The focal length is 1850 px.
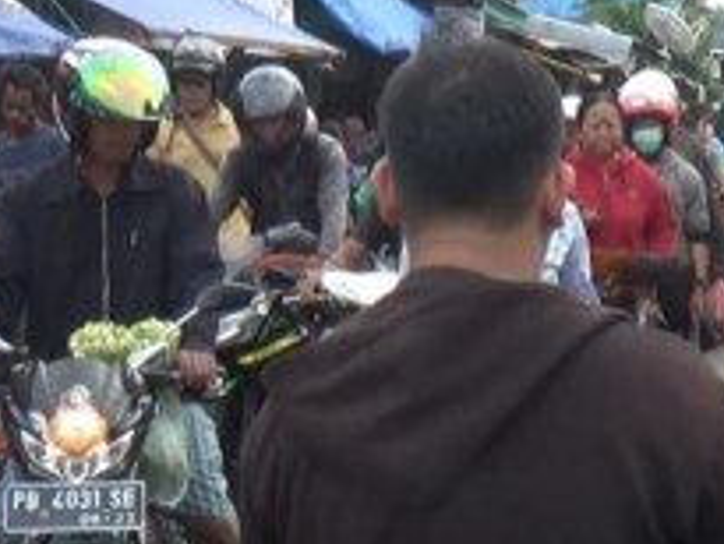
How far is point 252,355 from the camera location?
16.0ft

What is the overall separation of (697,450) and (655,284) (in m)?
4.87

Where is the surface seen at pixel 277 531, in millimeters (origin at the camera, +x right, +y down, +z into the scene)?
(-88, 274, 1981)

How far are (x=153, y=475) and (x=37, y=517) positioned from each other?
39 cm

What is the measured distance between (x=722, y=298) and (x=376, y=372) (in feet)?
16.9

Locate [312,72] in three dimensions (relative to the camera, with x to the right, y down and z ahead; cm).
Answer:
(-48, -196, 1832)

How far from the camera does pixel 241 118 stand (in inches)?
257

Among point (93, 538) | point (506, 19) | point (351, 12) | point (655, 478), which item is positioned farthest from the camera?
point (506, 19)

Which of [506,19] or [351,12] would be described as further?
[506,19]

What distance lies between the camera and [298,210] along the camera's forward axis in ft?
21.5

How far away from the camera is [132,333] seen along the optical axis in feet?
14.4

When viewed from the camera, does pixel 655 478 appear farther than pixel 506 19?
No

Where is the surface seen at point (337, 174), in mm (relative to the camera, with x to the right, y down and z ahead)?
(-84, -342, 6548)

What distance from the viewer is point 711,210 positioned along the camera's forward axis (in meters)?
7.17

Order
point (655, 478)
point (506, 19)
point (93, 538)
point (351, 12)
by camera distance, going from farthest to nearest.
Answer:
1. point (506, 19)
2. point (351, 12)
3. point (93, 538)
4. point (655, 478)

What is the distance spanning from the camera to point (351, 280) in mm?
4841

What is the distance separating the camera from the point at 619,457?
1790 millimetres

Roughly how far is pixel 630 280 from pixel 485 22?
632 inches

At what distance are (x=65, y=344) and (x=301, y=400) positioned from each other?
118 inches

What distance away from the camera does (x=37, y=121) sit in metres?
8.49

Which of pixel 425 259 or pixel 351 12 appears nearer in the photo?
pixel 425 259

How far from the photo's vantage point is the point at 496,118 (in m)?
1.90

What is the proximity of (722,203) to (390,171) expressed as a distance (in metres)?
6.87
